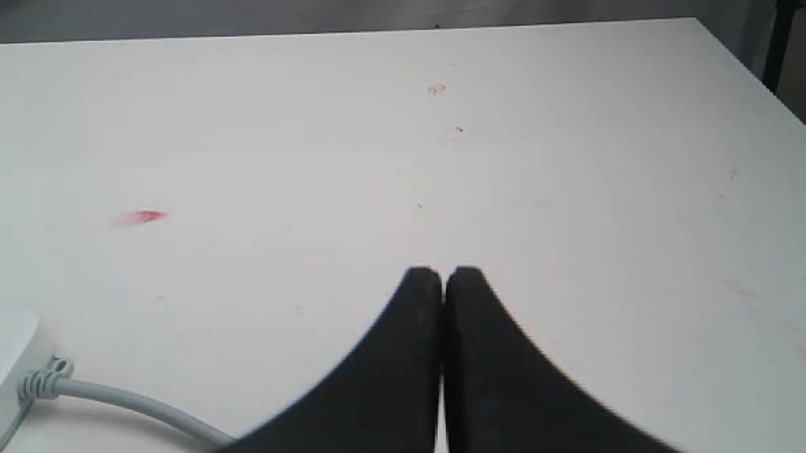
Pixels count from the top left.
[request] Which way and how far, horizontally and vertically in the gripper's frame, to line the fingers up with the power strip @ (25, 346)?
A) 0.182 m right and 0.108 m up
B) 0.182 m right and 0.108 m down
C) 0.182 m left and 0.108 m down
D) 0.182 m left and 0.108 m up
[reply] C) 0.182 m left and 0.108 m down
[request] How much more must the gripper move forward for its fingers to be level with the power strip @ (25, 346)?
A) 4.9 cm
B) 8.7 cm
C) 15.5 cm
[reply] C) 15.5 cm
